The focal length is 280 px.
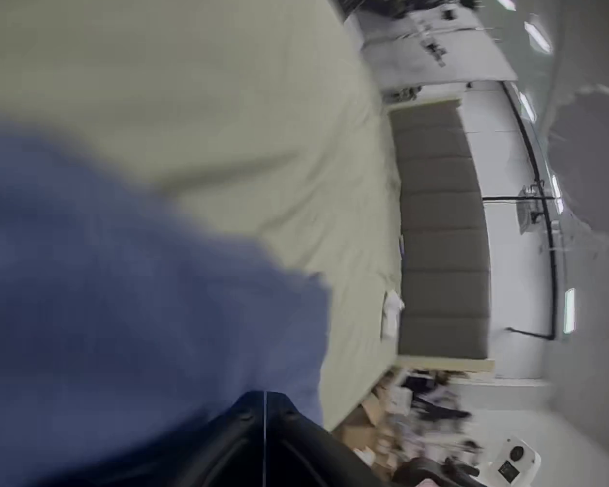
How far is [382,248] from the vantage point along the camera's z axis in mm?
617

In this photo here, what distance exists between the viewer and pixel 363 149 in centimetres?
52.5

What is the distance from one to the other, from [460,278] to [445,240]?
6.21 inches

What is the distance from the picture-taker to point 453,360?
863 millimetres

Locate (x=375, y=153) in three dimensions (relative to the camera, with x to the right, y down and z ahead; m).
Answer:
(0.176, -0.223, 0.651)

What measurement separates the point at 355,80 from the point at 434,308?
31.77 inches

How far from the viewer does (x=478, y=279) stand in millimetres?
904

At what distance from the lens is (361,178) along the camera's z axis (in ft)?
1.593

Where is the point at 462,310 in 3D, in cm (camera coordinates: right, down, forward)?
(59.5, 22.9, 90.5)

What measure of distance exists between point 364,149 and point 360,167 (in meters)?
0.070

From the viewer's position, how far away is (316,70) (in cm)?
32.6

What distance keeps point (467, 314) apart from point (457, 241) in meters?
0.276

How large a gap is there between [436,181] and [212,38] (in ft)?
3.603

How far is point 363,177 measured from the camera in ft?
1.641

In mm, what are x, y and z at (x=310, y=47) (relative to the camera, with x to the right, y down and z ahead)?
(16, -266, 316)

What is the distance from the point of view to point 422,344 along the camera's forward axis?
931mm

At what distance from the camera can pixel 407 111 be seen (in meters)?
1.206

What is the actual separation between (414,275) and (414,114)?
765 millimetres
